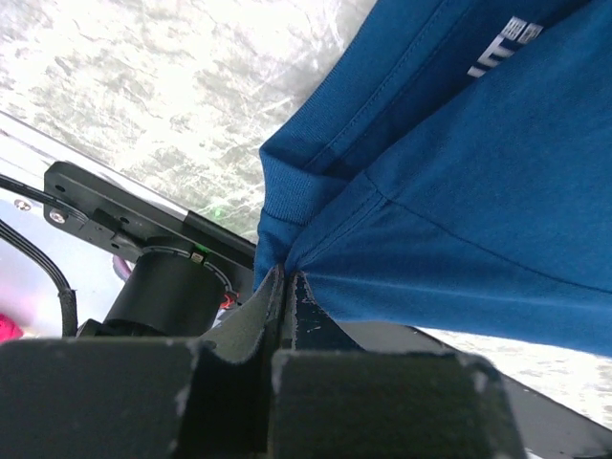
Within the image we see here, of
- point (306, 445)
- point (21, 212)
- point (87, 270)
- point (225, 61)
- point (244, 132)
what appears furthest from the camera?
point (87, 270)

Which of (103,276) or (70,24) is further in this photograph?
(103,276)

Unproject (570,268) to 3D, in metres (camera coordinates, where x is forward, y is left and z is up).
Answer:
(0.189, -0.136, -0.019)

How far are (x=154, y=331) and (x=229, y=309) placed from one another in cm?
9.1

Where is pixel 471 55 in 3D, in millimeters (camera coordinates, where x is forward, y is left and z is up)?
(128, -58, 61)

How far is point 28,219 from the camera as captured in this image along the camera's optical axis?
28.3cm

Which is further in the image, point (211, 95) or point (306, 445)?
point (211, 95)

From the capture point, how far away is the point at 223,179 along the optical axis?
8.01 inches

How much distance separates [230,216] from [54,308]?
32.1 centimetres

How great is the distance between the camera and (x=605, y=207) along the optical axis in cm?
16.1

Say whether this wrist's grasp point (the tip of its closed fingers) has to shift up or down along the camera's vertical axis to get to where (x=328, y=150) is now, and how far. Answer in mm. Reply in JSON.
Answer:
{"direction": "up", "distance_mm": 53}

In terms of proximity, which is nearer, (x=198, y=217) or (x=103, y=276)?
(x=198, y=217)

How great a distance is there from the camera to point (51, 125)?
0.657 feet

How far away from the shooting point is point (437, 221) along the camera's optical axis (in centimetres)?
17.8

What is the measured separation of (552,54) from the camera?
4.62 inches

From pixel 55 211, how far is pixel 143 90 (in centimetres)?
13.8

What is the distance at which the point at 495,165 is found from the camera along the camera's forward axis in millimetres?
154

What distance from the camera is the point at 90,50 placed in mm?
158

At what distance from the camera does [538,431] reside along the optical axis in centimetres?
41.5

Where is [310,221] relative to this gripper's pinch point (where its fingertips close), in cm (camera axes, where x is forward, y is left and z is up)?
(3.0, -0.9, 2.3)

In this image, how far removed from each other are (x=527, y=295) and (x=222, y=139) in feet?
0.587

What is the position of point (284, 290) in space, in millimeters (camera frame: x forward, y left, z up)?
(116, 6, -18)

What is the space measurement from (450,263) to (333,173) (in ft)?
0.255

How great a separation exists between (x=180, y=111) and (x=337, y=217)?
8.8cm

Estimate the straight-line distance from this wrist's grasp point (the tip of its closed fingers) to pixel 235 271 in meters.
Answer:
0.117

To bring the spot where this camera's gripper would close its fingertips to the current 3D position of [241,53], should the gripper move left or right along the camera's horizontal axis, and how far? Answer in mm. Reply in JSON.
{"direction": "left", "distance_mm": 19}

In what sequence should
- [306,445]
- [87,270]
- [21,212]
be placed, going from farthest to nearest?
[87,270] → [21,212] → [306,445]
